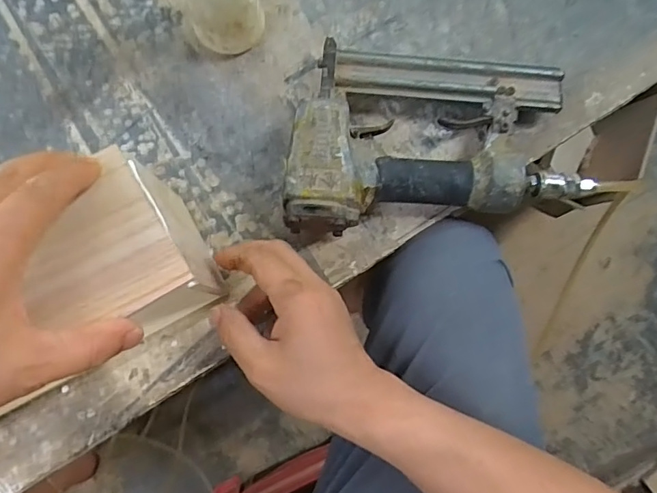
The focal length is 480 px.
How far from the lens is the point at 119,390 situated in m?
0.400

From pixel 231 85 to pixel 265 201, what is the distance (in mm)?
113

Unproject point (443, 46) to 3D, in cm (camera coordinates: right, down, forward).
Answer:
(10.5, -18.3, 44.0)

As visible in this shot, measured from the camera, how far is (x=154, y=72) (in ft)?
1.445

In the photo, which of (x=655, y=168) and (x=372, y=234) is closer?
(x=372, y=234)

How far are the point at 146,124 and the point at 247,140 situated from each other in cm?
9.2

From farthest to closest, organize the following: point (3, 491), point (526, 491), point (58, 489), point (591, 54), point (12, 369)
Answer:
point (58, 489)
point (591, 54)
point (3, 491)
point (526, 491)
point (12, 369)

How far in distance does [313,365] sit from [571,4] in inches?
15.63

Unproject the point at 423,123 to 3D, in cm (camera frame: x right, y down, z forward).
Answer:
(8.6, -11.0, 43.2)

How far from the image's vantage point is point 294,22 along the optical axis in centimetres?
44.6

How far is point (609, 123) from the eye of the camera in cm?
76.5

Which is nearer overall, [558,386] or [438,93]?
[438,93]

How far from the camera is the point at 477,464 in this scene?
1.042ft

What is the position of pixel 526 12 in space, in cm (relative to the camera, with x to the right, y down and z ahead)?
(18.1, -21.4, 44.0)

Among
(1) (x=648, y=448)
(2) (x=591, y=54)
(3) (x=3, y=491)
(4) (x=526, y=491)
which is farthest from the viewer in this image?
(1) (x=648, y=448)

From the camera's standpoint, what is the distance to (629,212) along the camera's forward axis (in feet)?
3.323

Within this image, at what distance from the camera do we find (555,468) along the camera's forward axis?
33.2 centimetres

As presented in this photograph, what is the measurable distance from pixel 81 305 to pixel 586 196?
71.0cm

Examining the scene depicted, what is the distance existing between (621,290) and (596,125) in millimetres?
406

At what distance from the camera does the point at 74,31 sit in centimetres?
44.3

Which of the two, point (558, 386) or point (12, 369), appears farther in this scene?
point (558, 386)

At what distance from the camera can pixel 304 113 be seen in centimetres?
37.7

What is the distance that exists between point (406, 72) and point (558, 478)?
323 millimetres
